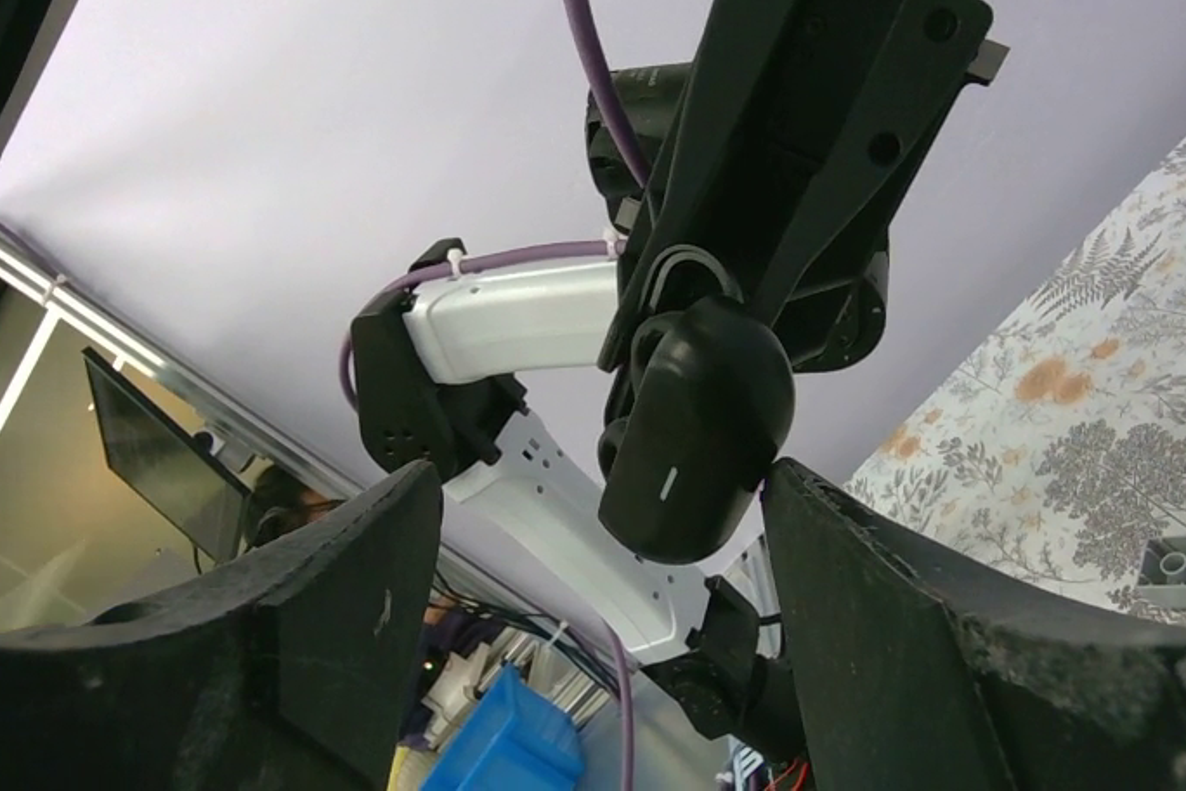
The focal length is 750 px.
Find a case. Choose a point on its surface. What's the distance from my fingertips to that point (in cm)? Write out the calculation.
Where the fingertips would meet: pixel (601, 475), depth ~ 14.9 cm
Case: pixel (697, 427), depth ~ 13.9 cm
Forward = object depth - fingertip depth = 13.9 - 14.9 = -1.0 cm
Right of the fingertips ~ 1.8 cm
Down from the fingertips ~ -1.0 cm
Total distance = sqrt(forward**2 + right**2 + down**2) = sqrt((-1.0)**2 + 1.8**2 + (-1.0)**2) = 2.3 cm
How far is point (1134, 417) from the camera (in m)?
0.50
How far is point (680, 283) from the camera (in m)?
0.18
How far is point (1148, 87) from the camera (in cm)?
68.8
